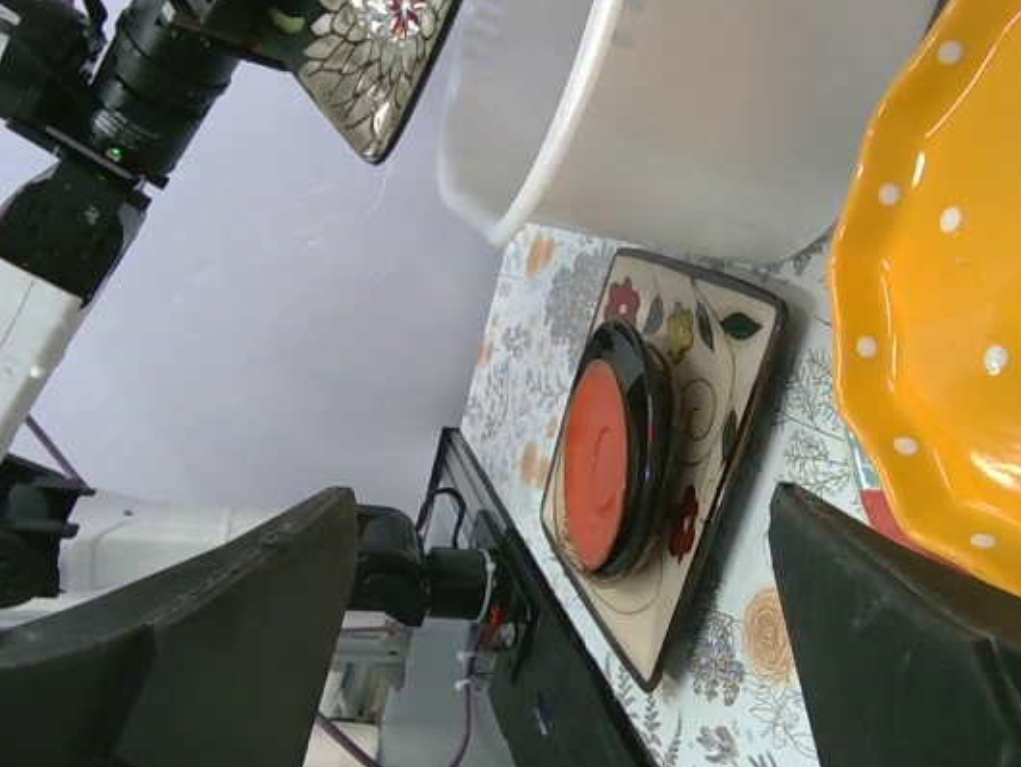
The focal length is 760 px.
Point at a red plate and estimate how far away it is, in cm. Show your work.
Location: (598, 442)
Edge pixels: (597, 361), (597, 567)
Size in pixels = 567 - 361 = 206 px
Actual size ~ 12.0 cm
Depth = focal length * actual size / size in pixels = 760 * 12.0 / 206 = 44.3 cm
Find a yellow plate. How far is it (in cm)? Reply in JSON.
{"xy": [1008, 255], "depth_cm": 22.2}
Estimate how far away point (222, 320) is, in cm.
83.8
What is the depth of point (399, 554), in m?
0.615
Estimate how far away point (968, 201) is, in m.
0.237
